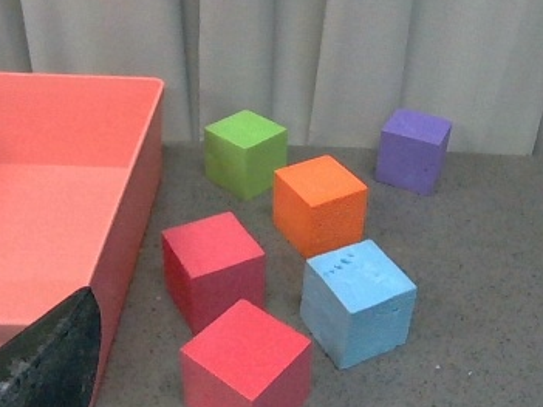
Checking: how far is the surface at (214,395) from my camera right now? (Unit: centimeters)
The camera is 37.8cm from the surface at (214,395).
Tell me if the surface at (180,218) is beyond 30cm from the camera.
yep
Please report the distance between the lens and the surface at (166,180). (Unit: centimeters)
About 65.1cm.
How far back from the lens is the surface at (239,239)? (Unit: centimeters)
Roughly 47.3cm from the viewpoint.
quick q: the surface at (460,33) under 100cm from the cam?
yep
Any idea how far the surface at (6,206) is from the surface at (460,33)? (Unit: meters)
About 0.494m apart.
